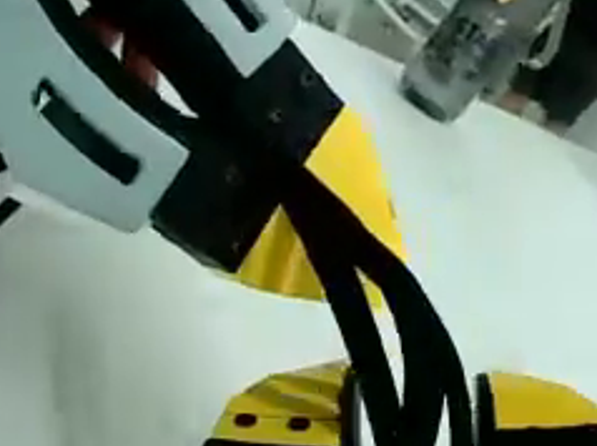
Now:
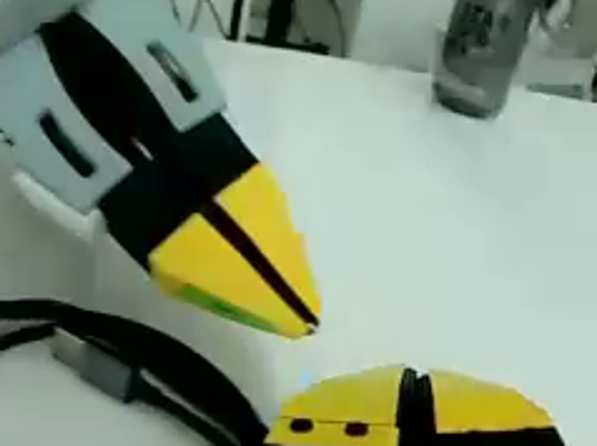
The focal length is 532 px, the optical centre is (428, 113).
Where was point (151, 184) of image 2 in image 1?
moved
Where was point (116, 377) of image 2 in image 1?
moved
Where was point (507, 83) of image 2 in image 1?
[473, 95]
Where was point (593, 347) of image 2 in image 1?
[559, 367]
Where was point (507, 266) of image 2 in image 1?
[492, 287]
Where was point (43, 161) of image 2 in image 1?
moved
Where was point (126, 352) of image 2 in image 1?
moved
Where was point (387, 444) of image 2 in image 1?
on the gripper
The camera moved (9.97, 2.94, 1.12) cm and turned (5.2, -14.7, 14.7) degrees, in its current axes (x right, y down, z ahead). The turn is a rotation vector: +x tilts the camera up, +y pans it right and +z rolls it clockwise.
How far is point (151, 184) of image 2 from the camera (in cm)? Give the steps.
Match in image 1: it moved, so can't triangulate
Depth by eye: about 13.5 cm
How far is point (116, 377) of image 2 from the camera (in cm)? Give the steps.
Match in image 1: it moved, so can't triangulate
Depth by eye: about 12.5 cm
